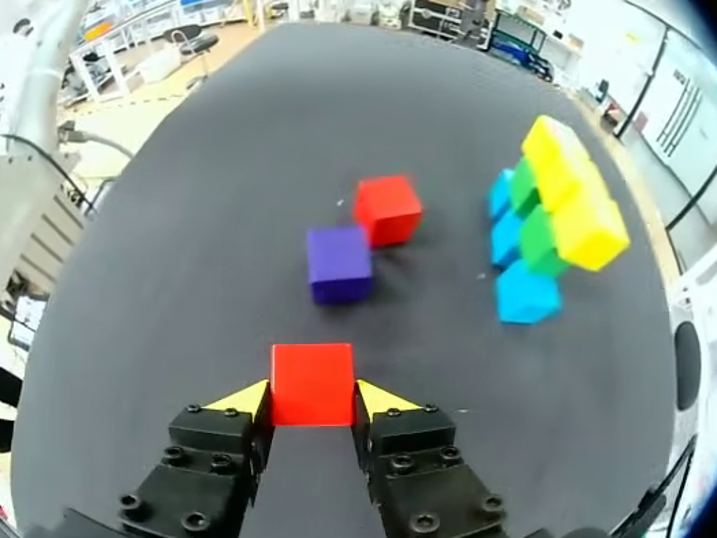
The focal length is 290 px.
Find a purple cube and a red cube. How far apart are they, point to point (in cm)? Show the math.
Purple cube: pixel (339, 258), depth ≈ 14.1 cm
Red cube: pixel (388, 208), depth ≈ 15.5 cm
Gap across the image ≈ 4.1 cm
Depth gap = 15.5 - 14.1 = 1.4 cm
Distance = √(gap across the image² + depth gap²) = √(4.1² + 1.4²) = 4.3 cm
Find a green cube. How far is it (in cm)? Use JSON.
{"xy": [540, 256], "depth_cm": 12.6}
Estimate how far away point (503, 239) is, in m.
0.168
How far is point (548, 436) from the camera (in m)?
0.122
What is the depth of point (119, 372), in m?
0.141
